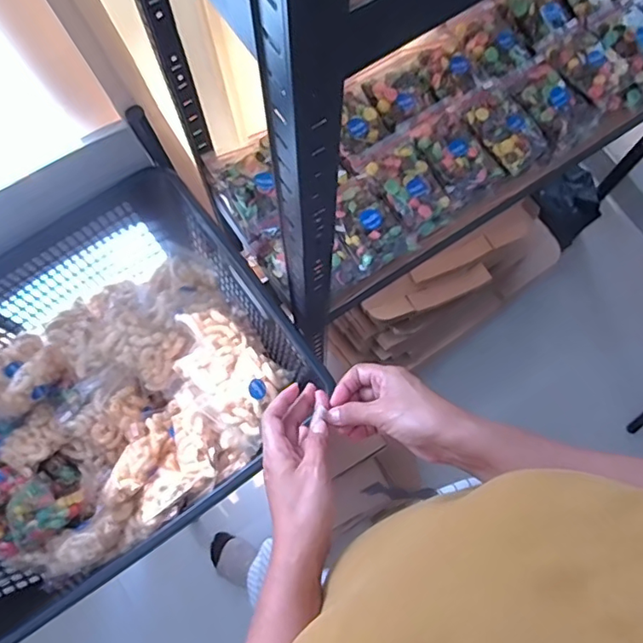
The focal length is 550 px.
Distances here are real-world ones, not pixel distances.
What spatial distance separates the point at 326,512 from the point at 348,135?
54.3cm

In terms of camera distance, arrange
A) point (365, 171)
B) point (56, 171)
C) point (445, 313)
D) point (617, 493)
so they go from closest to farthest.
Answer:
point (617, 493) → point (56, 171) → point (365, 171) → point (445, 313)

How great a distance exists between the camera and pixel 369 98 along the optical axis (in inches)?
32.34

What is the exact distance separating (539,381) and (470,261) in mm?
410

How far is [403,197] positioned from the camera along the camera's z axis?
29.99 inches

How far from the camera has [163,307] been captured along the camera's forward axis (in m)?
0.838

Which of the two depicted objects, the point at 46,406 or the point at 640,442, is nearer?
the point at 46,406

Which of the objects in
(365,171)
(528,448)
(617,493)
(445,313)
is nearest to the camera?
(617,493)

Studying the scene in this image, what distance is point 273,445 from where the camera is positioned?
0.451 metres

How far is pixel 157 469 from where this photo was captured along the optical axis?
762 mm

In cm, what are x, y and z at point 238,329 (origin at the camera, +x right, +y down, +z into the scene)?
(-11.9, 1.2, 80.0)

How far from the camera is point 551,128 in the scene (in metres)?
0.804

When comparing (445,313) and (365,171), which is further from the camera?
(445,313)

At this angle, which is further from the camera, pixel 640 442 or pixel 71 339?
pixel 640 442

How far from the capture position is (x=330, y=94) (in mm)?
347

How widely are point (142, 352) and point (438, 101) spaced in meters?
0.559

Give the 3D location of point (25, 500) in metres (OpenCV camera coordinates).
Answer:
(-0.400, 0.243, 0.742)

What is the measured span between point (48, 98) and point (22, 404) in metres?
0.407

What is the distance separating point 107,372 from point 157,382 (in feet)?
0.265

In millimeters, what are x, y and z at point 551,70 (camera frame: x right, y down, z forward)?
(335, -363, 823)

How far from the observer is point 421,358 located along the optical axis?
120.7 centimetres

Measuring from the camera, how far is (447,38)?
2.777ft

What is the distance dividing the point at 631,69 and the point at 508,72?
170 millimetres
